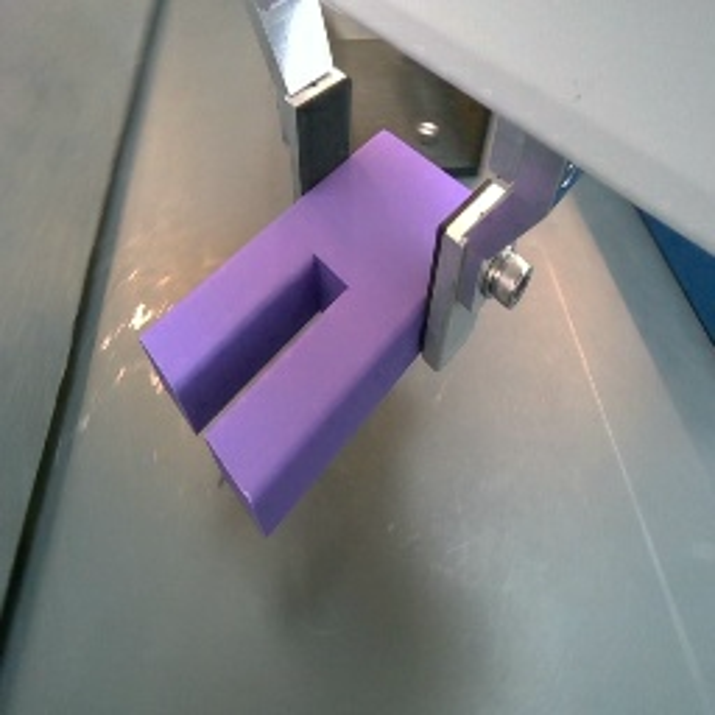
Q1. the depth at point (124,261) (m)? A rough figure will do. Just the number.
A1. 0.24

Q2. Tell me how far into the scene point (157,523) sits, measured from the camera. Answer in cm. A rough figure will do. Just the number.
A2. 18

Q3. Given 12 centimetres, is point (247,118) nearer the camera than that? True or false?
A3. false

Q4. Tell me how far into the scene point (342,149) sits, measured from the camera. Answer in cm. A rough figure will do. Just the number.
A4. 16

